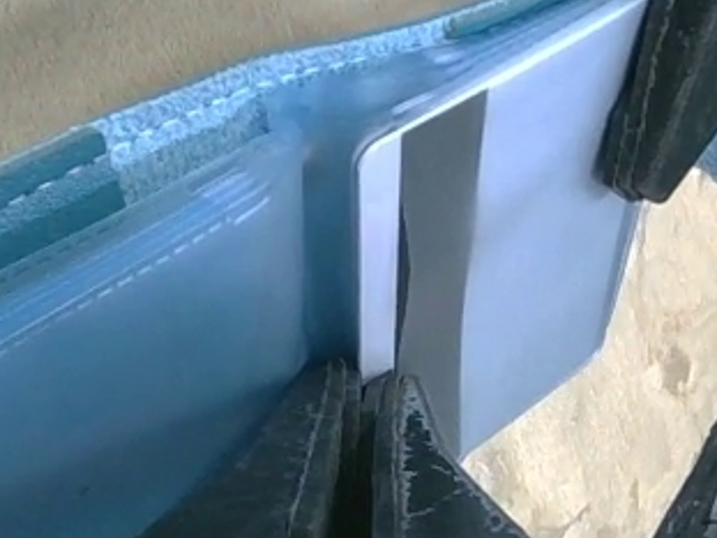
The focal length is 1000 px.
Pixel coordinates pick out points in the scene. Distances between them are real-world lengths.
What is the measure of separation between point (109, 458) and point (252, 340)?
0.020m

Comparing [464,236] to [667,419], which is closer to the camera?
[464,236]

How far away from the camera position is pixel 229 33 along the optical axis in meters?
0.166

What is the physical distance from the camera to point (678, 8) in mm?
122

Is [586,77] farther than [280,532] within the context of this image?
Yes

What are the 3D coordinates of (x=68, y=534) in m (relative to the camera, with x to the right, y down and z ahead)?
(-0.030, 0.028, 0.107)

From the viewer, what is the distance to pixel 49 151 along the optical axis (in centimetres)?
9.6

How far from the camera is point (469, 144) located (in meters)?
0.120

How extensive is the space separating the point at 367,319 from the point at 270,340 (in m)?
0.013

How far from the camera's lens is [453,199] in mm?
126

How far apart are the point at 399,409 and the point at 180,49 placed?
0.241ft

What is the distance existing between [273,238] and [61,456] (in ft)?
0.101

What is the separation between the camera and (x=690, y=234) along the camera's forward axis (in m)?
0.261

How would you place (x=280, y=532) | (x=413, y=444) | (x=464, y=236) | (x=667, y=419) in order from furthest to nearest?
(x=667, y=419) > (x=464, y=236) > (x=413, y=444) > (x=280, y=532)

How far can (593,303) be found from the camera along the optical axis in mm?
173

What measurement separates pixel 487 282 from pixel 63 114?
0.066m

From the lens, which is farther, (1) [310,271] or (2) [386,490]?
(1) [310,271]

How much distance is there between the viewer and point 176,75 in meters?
0.159

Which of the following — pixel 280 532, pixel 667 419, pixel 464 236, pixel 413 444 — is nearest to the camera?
pixel 280 532

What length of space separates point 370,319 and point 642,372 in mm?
137

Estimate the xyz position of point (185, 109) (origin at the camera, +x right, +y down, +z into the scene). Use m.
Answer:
(-0.018, -0.017, 0.104)

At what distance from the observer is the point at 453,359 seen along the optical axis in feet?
0.502

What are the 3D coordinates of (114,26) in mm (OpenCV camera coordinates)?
(-37, -37, 152)
